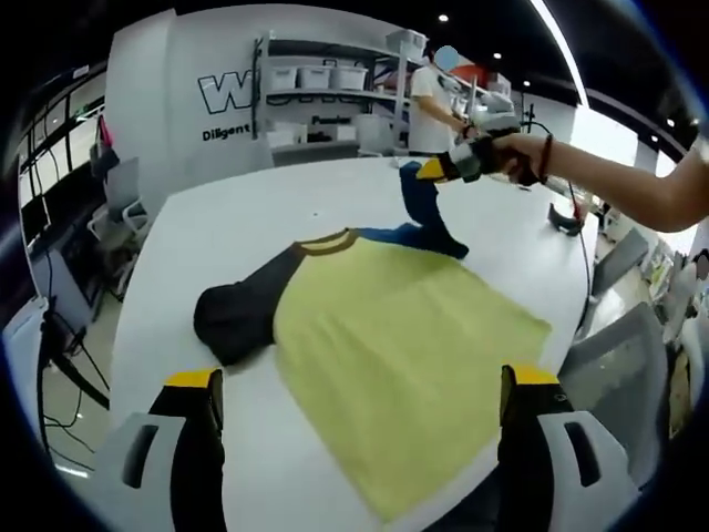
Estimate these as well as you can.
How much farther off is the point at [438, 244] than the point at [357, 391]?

22.9 cm

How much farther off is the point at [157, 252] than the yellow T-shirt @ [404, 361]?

15.3 cm

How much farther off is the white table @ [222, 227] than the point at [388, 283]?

13.5 cm

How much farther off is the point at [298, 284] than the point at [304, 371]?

10.9 cm

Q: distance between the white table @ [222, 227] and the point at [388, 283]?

42.4 cm

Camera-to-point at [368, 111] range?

266.8 cm

